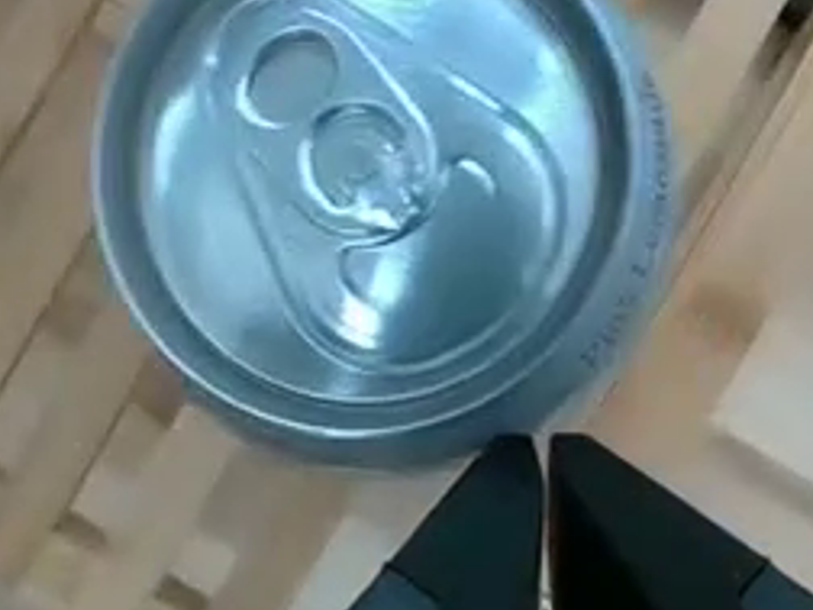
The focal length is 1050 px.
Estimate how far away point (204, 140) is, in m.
0.110
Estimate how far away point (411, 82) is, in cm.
11.0
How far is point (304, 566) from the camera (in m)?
0.223
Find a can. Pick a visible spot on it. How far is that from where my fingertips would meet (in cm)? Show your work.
Where the fingertips would meet: pixel (560, 486), depth ≈ 10.9 cm
Can: pixel (382, 156), depth ≈ 10.9 cm
Forward = object depth - fingertip depth = 10.9 - 10.9 = 0.0 cm
Right of the fingertips ≈ -1.8 cm
Down from the fingertips ≈ -3.4 cm
Straight-line distance = sqrt(forward^2 + right^2 + down^2) = sqrt(0.0^2 + (-1.8)^2 + (-3.4)^2) = 3.8 cm
